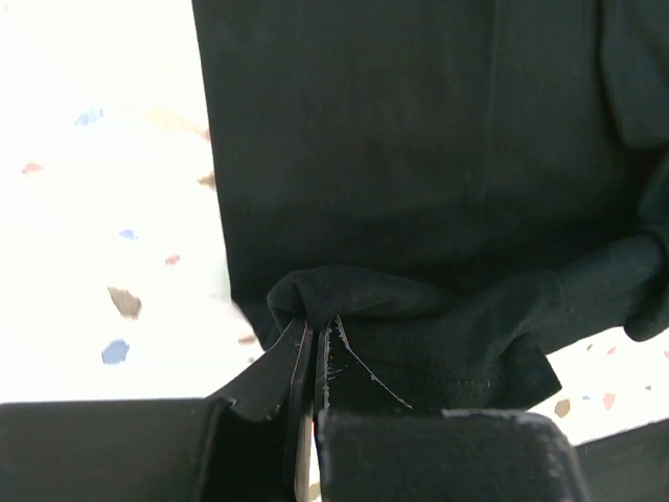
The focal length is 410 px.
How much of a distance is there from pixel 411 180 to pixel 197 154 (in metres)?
0.100

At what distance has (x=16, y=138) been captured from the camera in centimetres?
15.6

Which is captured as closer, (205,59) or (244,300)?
(205,59)

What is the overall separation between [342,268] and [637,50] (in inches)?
7.59

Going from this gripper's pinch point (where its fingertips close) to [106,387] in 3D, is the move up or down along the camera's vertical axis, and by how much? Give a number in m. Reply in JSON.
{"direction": "down", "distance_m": 0.039}

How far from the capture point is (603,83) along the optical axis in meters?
0.214

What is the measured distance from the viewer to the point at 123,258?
17.8 cm

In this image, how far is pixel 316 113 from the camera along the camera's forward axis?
0.181m

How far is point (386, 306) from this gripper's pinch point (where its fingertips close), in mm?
36

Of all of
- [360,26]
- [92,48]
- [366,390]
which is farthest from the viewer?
[360,26]

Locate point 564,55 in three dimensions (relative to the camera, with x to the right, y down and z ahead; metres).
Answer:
(0.114, -0.101, 0.205)

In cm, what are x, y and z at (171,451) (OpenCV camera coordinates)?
(-1.3, 1.5, 3.1)

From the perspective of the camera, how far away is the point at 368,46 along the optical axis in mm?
179

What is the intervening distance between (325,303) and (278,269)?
0.171 feet

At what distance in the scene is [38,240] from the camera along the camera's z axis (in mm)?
167

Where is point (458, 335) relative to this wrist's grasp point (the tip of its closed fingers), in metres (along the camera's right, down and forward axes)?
(0.058, 0.010, 0.024)

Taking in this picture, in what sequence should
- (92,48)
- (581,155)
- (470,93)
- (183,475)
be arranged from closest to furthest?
1. (183,475)
2. (92,48)
3. (470,93)
4. (581,155)

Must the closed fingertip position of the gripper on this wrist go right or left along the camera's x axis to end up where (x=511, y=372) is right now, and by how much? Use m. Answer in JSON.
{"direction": "right", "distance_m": 0.083}

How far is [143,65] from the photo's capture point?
160 millimetres

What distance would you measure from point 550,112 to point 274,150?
145mm

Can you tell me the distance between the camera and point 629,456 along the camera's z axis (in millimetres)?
309

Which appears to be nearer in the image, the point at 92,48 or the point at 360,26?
the point at 92,48

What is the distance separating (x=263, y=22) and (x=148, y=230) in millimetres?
100

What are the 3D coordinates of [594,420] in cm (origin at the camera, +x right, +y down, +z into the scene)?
(18.3, 12.0, 29.1)

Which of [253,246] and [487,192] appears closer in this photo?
[253,246]

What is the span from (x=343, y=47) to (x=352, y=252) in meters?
0.093

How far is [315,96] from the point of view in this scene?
0.588 ft
